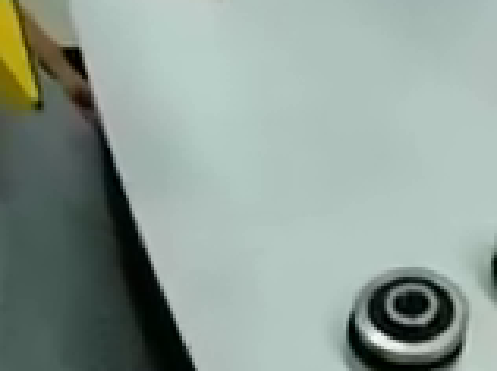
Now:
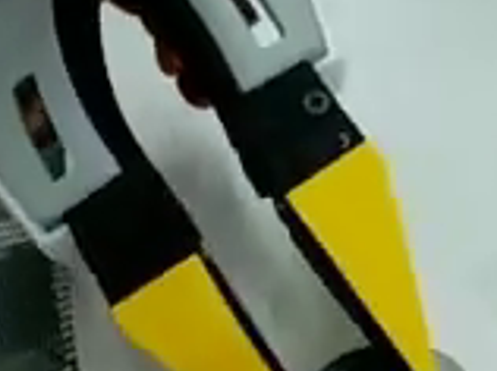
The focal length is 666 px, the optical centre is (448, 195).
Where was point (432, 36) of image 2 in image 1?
[399, 89]
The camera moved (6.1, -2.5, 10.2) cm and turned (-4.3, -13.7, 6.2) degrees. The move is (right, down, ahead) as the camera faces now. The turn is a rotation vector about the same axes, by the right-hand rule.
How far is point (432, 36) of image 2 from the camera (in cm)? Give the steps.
In image 1: (399, 89)
Lens distortion: small
With the camera's turn undone = (399, 89) rotated by (4.3, 13.7, -6.2) degrees = (545, 33)
Parallax in x = 545 − 432 = 113 px
Pixels from centre = 545 − 448 = 97 px
Depth = (focal length × move right − pixels from centre × move ahead) / parallax = (666 × 6.1 − 97 × 10.2) / 113 = (4062.6 − 989.4) / 113 = 3073.2 / 113 = 27.2 cm
